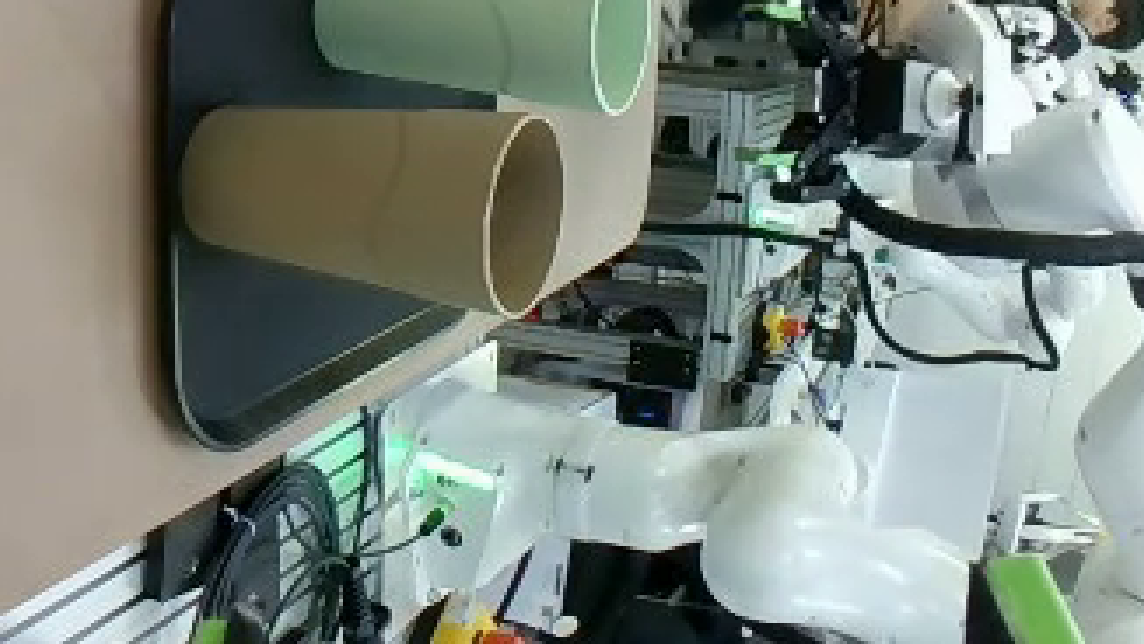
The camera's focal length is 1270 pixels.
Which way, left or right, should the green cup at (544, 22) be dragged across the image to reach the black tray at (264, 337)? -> left
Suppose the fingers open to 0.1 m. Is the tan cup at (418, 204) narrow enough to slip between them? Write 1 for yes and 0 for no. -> 1
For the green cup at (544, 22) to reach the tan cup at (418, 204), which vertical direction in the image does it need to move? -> down
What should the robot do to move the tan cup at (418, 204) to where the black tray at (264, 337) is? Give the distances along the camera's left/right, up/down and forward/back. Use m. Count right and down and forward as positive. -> -0.093, 0.064, 0.139
